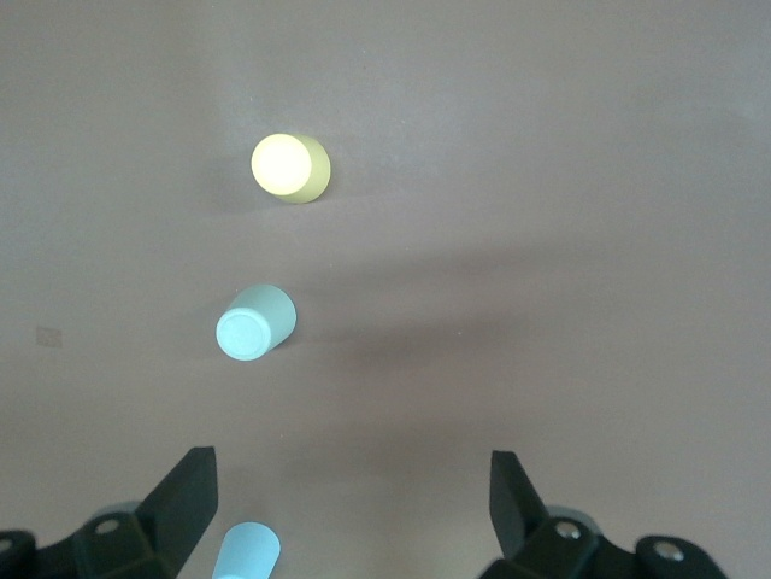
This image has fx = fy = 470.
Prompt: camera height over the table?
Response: 0.532 metres

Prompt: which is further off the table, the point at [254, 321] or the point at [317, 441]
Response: the point at [254, 321]

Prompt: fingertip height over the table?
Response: 0.384 metres

